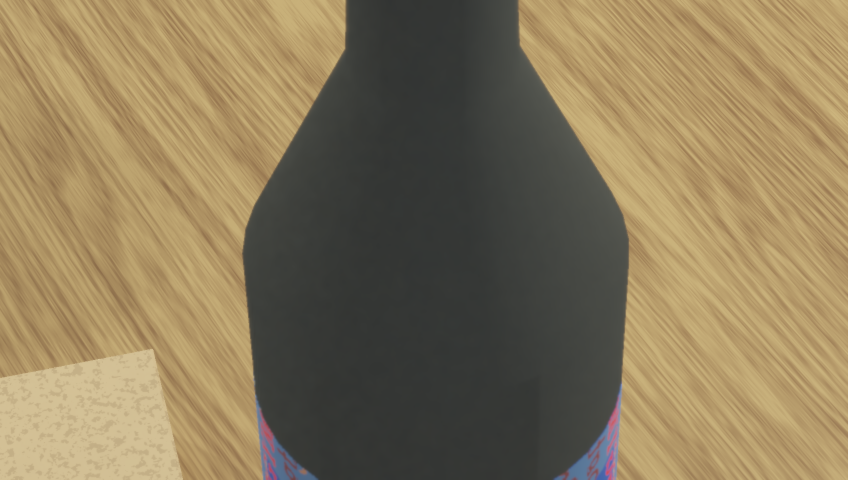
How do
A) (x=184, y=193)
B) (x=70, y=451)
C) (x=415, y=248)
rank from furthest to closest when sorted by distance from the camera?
(x=184, y=193) → (x=70, y=451) → (x=415, y=248)

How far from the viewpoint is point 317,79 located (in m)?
0.831

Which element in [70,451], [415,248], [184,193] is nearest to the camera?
[415,248]

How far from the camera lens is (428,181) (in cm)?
48.9

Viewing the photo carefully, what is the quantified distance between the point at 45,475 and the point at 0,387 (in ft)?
0.106

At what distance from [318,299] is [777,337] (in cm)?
27.9

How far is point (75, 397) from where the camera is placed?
0.703m

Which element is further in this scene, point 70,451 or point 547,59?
point 547,59

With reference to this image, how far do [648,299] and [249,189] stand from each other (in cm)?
12.4

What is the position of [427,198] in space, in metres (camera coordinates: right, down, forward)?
(0.001, -0.007, 0.490)

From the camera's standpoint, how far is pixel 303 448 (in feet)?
1.757

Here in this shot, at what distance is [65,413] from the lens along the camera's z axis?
2.295 feet

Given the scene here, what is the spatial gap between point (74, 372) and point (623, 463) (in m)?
0.149

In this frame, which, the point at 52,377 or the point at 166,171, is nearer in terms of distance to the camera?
the point at 52,377

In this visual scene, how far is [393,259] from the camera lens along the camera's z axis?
19.53 inches

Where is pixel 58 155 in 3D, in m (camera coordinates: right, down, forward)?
(-0.109, -0.025, 0.811)

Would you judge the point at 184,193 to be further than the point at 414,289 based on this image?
Yes

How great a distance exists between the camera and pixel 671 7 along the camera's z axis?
2.792ft

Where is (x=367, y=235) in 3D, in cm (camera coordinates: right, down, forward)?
(-1.0, -0.1, 49.6)

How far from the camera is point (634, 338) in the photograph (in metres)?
0.759

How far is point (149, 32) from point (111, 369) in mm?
169

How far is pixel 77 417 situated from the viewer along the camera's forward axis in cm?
69.9

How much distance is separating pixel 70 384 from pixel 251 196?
113 mm
